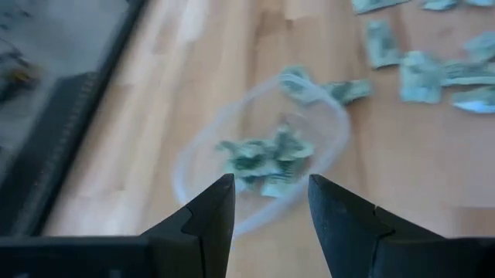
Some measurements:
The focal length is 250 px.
The span of the pale green packet @ (384,54) from edge to edge is 0.028 m.
The camera sees the pale green packet @ (384,54) at a depth of 0.249 m.
